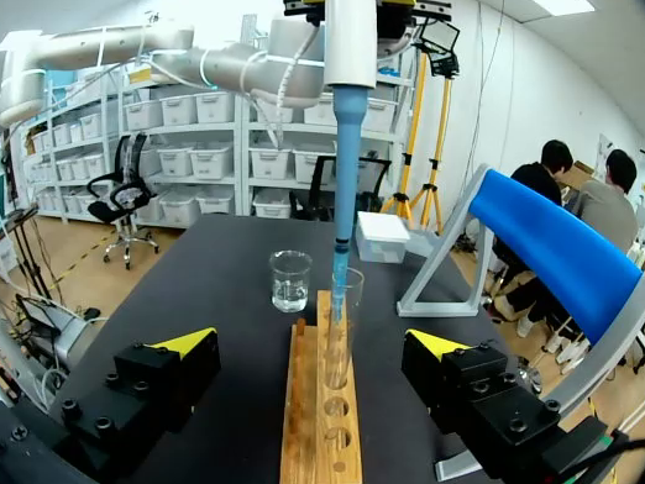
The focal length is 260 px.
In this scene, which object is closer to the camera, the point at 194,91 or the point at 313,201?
the point at 313,201

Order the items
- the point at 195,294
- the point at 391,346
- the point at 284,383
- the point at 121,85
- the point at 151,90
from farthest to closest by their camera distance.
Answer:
the point at 151,90 → the point at 121,85 → the point at 195,294 → the point at 391,346 → the point at 284,383

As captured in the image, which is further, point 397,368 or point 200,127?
point 200,127

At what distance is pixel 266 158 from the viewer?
5.745ft

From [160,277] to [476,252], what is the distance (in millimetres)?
2626

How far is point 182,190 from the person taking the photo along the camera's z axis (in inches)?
81.34

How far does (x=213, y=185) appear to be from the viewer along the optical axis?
85.76 inches

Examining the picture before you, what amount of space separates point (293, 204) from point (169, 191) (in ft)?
4.12

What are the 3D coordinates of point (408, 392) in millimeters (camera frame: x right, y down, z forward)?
(114, 195, 287)

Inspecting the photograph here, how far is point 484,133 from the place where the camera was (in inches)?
80.54

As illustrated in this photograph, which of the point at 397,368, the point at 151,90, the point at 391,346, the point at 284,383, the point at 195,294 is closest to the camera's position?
the point at 284,383

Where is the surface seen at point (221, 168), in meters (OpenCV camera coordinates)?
(-0.729, -0.537, 1.750)

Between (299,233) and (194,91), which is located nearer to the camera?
(299,233)

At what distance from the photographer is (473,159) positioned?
2175 millimetres

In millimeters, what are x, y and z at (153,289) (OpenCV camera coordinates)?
(-314, 89, 409)

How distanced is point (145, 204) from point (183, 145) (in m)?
0.64

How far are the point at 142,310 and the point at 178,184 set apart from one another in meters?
2.22

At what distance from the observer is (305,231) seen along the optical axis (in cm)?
67.1

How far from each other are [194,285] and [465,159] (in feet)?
8.30

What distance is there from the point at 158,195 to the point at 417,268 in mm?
2239

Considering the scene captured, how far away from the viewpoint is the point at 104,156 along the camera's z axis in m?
1.72

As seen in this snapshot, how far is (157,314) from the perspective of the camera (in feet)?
1.18

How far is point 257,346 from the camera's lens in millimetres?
342
